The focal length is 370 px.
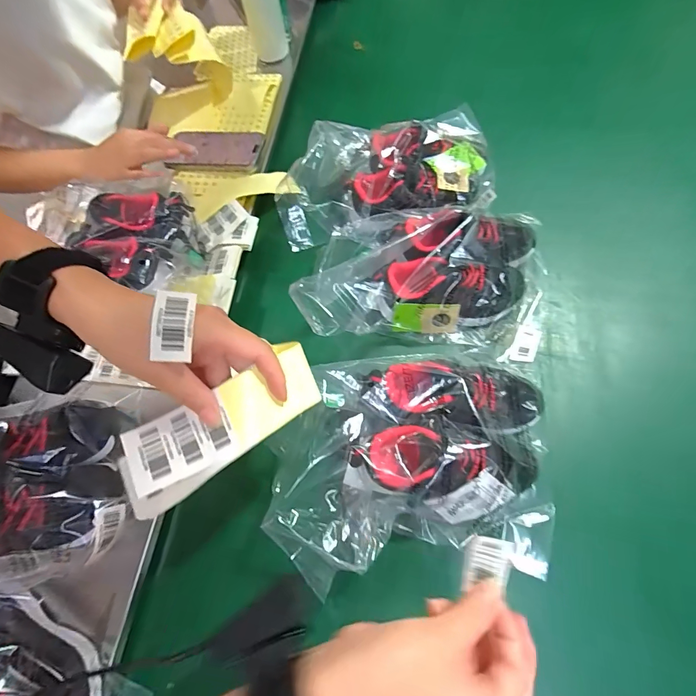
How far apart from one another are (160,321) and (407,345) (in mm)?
308

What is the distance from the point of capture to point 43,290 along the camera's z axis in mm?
240

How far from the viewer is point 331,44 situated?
2.531 feet

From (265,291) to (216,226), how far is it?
11.5 centimetres

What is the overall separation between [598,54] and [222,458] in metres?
1.650

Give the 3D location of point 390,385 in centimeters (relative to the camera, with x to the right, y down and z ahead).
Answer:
(4.4, 3.9, 37.9)

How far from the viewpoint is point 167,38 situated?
1.730 ft

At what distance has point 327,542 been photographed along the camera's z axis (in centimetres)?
33.5

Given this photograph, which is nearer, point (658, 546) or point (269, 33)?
point (658, 546)

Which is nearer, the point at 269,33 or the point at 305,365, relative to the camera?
the point at 305,365

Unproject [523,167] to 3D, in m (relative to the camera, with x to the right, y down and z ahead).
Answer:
(0.312, -0.320, 0.651)

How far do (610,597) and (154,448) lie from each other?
548 mm

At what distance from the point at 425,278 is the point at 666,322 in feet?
0.970

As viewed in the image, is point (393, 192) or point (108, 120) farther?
point (108, 120)

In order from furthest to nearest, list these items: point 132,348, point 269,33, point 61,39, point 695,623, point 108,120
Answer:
point 269,33, point 108,120, point 61,39, point 695,623, point 132,348

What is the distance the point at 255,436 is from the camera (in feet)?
0.914

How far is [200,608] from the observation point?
37.9cm

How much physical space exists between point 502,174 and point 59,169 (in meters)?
0.711

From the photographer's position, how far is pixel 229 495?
43.6 centimetres

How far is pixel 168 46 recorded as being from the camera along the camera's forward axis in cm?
52.8

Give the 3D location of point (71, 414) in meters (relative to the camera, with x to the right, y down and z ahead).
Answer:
(-0.289, 0.070, 0.383)

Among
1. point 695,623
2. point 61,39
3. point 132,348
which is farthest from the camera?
point 61,39

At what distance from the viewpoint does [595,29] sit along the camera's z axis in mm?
1115
